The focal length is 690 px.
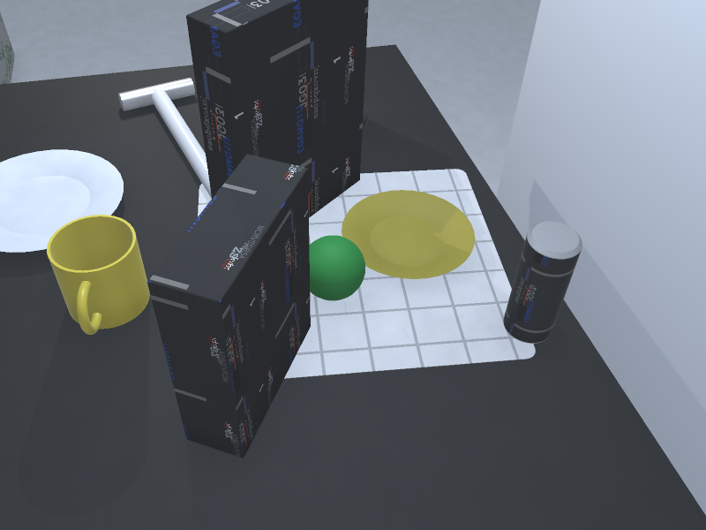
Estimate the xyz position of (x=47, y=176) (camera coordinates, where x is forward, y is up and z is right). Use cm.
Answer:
(92.1, 11.8, -40.6)

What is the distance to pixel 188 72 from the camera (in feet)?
3.717

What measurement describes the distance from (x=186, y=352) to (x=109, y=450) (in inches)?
6.52

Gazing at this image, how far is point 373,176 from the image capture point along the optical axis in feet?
3.116

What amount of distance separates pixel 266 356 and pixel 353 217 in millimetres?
285

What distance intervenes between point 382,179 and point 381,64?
1.043 feet

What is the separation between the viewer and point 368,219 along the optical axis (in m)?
0.870

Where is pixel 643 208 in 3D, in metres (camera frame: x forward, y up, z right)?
(1.068, 0.086, 0.448)

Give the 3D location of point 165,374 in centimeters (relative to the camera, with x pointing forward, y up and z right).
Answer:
(70.3, -11.1, -19.0)

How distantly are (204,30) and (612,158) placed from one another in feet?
2.432

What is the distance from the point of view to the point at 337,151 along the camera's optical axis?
2.828ft

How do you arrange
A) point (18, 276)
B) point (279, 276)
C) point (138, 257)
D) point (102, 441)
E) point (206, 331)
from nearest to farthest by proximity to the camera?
1. point (206, 331)
2. point (279, 276)
3. point (102, 441)
4. point (138, 257)
5. point (18, 276)

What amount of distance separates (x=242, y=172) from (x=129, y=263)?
0.632ft

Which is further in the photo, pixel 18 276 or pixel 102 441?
pixel 18 276

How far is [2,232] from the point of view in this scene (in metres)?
0.835

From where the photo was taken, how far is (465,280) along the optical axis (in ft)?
2.664

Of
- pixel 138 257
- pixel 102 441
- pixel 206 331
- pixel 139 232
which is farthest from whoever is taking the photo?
pixel 139 232

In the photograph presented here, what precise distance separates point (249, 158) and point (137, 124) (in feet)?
1.578

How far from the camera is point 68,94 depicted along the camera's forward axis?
1075 mm

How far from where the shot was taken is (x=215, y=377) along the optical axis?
55.9 cm

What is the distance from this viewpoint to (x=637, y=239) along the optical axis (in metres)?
1.096

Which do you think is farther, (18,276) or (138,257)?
(18,276)
